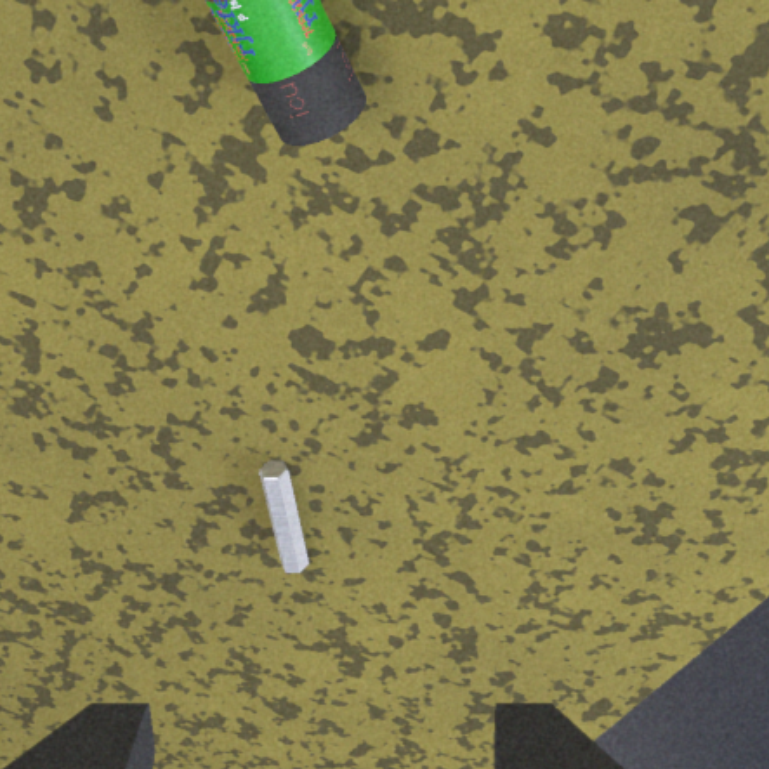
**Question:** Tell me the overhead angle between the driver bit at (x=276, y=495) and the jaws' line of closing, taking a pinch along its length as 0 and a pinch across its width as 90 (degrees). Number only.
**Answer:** 85

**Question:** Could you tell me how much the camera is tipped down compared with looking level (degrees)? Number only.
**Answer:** 46

